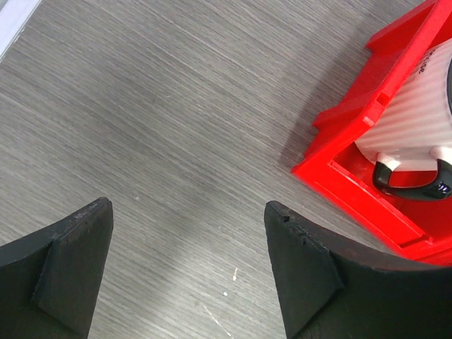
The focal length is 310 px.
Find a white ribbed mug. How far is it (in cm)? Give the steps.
Pixel: (431, 133)
Edges: (424, 56), (424, 200)
Span in the image = 200 - 56 = 144 px
True span ≈ 8.9 cm
Depth = focal length × true span / span in the image = 310 × 8.9 / 144 = 19.2 cm
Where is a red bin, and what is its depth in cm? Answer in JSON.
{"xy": [435, 232], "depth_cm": 21.3}
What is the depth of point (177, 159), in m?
0.247
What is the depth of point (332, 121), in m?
0.228
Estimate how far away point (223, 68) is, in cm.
25.5
